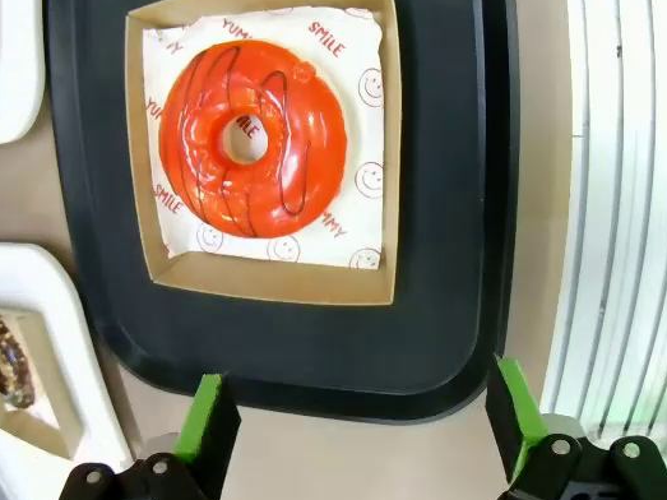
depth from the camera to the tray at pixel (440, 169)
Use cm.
roughly 22.0cm
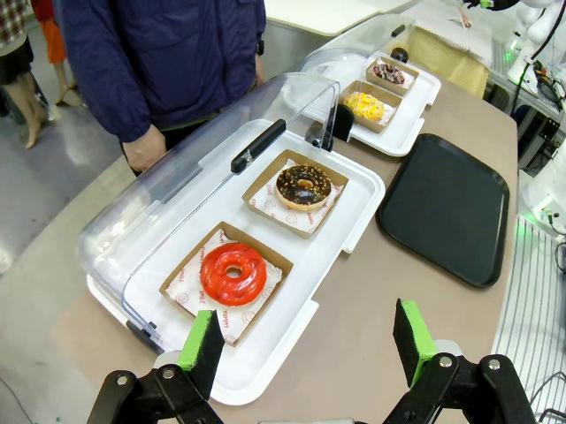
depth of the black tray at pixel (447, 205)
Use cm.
roughly 58.5cm
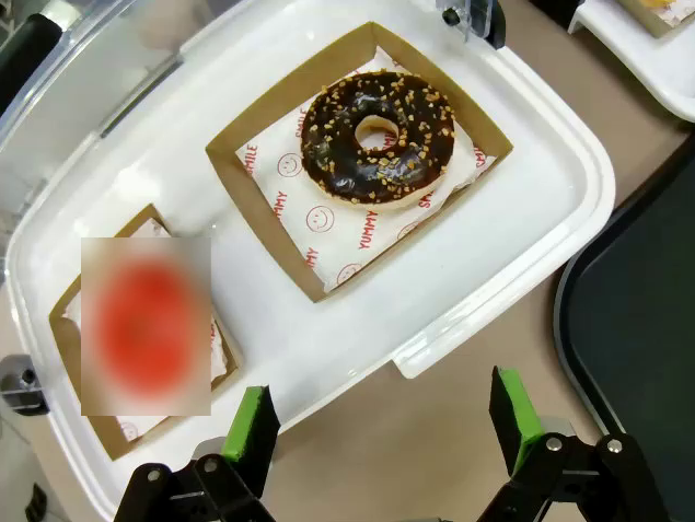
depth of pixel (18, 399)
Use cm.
roughly 22.9cm
